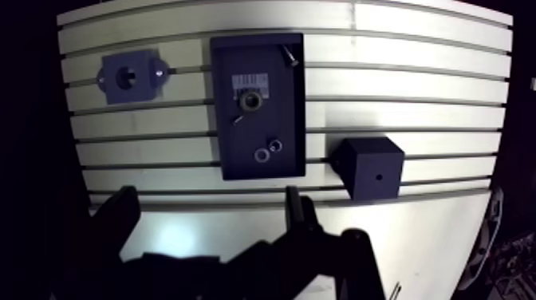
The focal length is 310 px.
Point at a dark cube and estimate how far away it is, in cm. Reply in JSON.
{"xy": [367, 157], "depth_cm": 40.4}
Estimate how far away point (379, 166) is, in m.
0.41
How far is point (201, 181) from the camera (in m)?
0.49
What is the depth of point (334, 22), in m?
0.40
